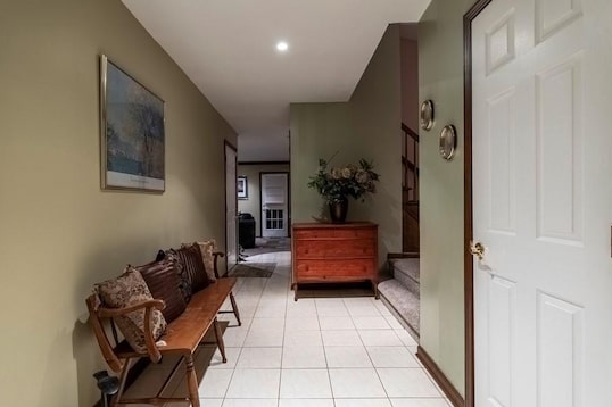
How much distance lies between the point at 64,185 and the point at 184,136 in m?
1.88

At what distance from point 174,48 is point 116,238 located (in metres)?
1.73

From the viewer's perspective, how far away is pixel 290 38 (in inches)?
103

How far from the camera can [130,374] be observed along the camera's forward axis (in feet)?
6.77

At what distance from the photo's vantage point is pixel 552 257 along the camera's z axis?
1.18 metres

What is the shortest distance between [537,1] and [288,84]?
280cm

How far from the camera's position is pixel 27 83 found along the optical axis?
1.27 meters

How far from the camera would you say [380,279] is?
14.1 ft

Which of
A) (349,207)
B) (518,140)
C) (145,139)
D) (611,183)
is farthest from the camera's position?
(349,207)

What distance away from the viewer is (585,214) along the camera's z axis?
1.04 m

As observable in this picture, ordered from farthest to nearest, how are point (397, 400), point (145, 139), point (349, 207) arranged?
point (349, 207) → point (145, 139) → point (397, 400)

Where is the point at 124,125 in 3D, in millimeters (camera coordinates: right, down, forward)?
(-1183, -505, 2012)

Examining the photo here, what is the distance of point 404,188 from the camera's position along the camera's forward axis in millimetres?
4796

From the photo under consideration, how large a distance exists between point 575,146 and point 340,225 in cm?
288

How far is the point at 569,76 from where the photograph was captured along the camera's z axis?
110 cm

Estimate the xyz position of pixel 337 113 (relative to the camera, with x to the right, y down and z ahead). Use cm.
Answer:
(44, -132, 471)

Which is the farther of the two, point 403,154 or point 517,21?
point 403,154

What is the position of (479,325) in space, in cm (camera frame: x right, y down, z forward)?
(86, 61, 163)

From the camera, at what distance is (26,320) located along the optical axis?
1248 mm

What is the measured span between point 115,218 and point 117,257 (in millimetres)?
246

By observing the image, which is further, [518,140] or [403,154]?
[403,154]

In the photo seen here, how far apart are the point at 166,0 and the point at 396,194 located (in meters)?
3.57

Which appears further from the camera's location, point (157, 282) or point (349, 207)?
point (349, 207)
